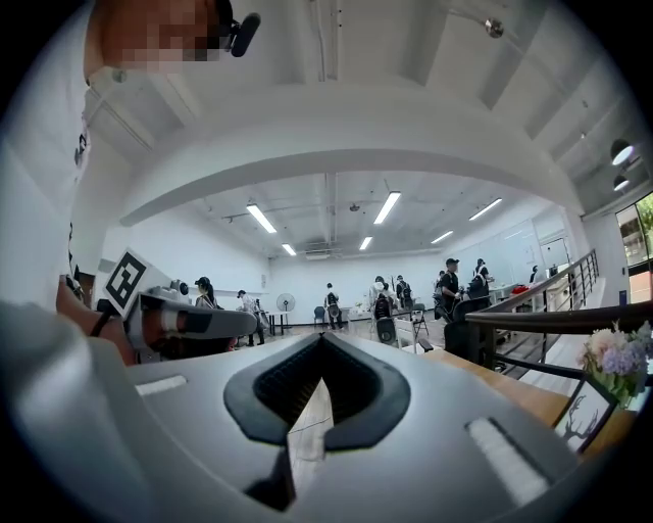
**Question:** If you measured straight from the surface at 444,248 to the surface at 203,193 with a ruler, what would you get? No need to be exact.
**Answer:** 695 centimetres

**Question:** Is the surface at 436,182 or is the surface at 405,257 the farther one from the camera?
**Answer:** the surface at 405,257

**Question:** what is distance between the surface at 438,335 and the surface at 436,182
No need to be exact.
**Answer:** 366 centimetres

**Question:** Hey, which is nearer the camera, the surface at 203,193 or the surface at 444,248?
**Answer:** the surface at 203,193

